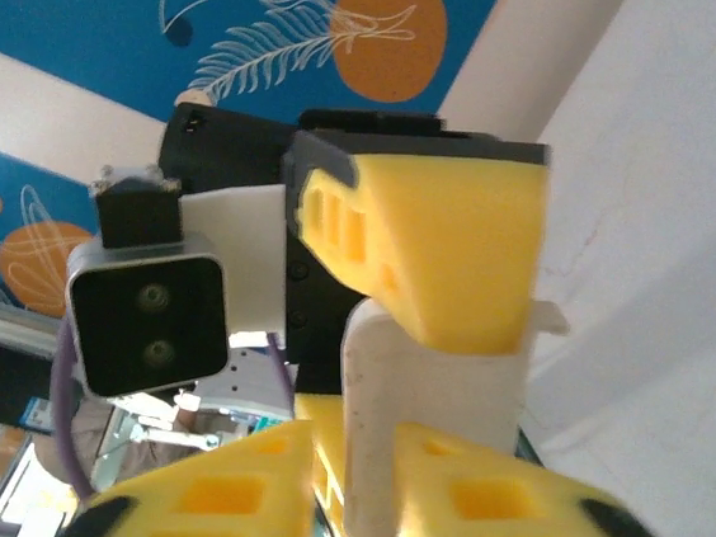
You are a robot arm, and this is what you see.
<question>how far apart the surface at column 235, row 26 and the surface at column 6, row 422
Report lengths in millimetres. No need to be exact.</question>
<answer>approx. 719 mm</answer>
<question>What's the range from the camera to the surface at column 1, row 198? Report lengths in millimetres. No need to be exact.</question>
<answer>approx. 656 mm</answer>
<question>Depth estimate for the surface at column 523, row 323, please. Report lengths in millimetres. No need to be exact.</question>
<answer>approx. 77 mm</answer>
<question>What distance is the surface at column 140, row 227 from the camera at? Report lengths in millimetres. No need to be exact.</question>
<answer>approx. 137 mm</answer>
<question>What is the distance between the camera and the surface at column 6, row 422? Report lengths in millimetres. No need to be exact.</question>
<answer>approx. 797 mm</answer>
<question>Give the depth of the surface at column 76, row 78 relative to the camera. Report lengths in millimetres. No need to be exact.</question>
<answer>approx. 605 mm</answer>
